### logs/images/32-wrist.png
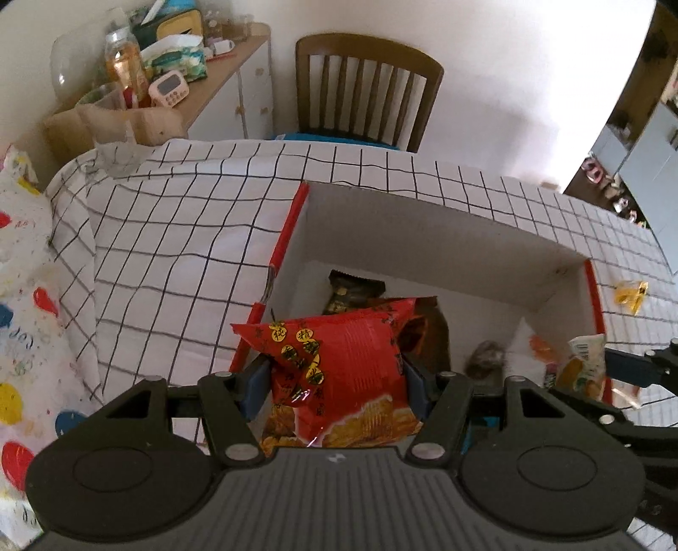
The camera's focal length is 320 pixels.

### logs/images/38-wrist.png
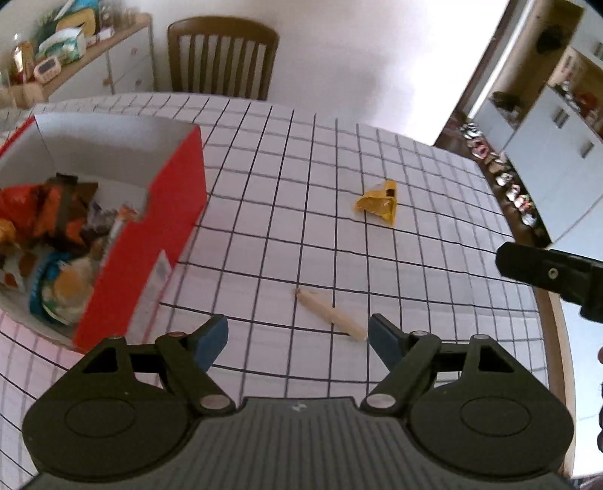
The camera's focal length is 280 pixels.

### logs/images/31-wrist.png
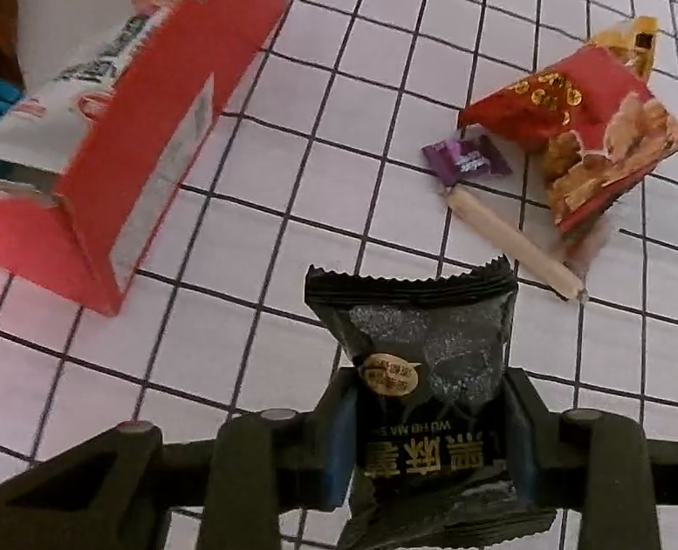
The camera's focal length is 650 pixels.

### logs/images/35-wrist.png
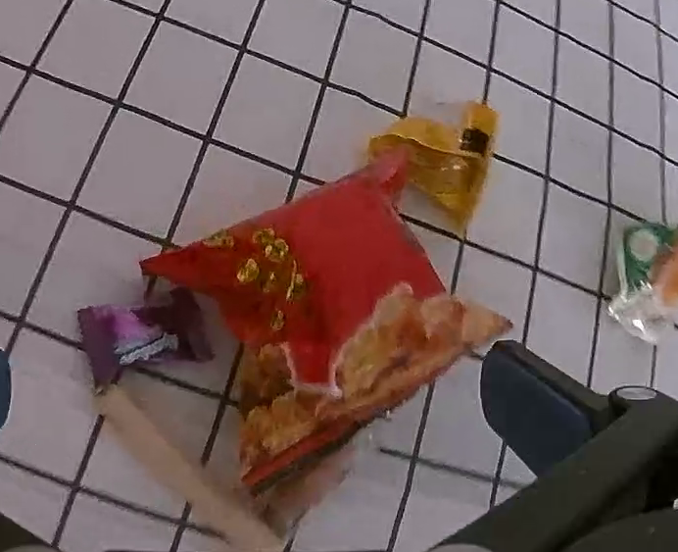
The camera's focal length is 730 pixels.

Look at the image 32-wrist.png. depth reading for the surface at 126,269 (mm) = 305
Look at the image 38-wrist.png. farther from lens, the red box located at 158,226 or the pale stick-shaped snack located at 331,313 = pale stick-shaped snack
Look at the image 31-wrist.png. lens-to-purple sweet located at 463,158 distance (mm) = 314
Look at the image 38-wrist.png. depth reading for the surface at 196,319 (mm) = 238
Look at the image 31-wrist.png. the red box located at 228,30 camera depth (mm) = 268
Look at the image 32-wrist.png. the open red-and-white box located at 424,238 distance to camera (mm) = 267
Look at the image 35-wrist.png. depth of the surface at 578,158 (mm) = 340
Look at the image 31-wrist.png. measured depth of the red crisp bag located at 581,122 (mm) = 282
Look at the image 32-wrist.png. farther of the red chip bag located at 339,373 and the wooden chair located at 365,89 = wooden chair
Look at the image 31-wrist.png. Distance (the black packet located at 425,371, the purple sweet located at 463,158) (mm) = 207
